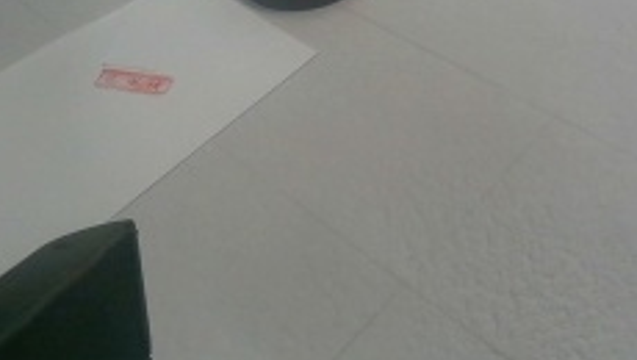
The spot at pixel column 175, row 308 — depth (meters)? -> 0.21 m.
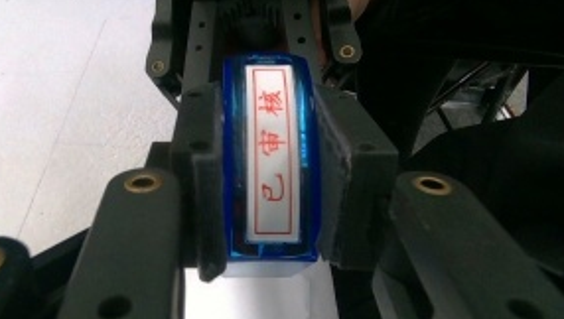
The spot at pixel column 239, row 2 — depth (meters)? -> 0.17 m.
